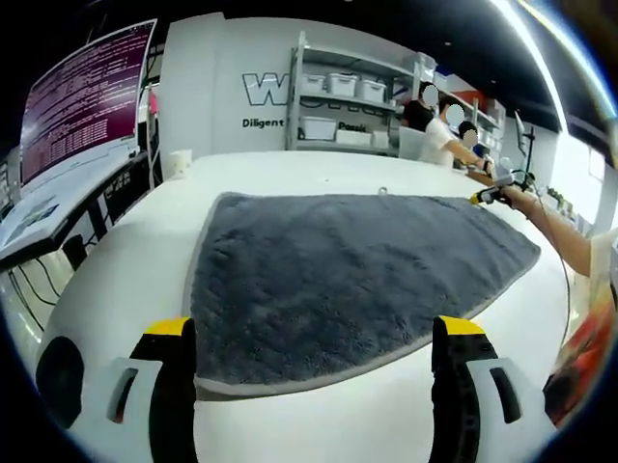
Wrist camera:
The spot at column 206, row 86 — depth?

173.7 cm

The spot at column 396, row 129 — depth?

267.7 cm

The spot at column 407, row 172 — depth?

79.2 cm

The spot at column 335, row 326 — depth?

14.1 cm

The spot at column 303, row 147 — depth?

242.3 cm

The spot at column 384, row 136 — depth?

244.2 cm

